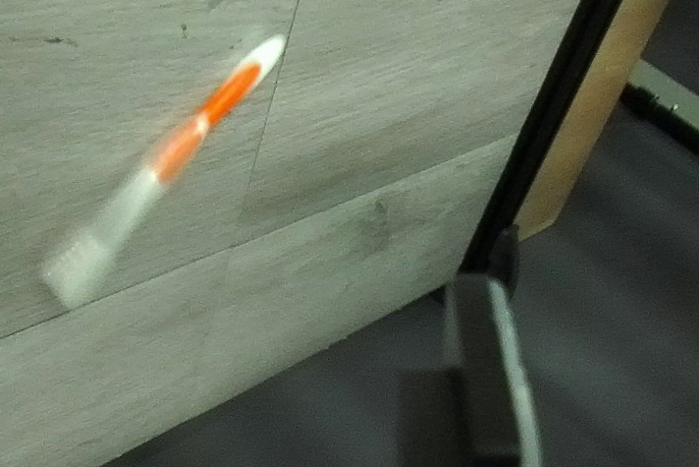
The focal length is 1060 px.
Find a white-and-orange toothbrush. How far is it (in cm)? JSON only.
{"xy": [80, 266], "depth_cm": 51.2}
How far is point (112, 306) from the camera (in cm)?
55.7
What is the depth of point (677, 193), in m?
1.075
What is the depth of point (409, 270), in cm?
82.1
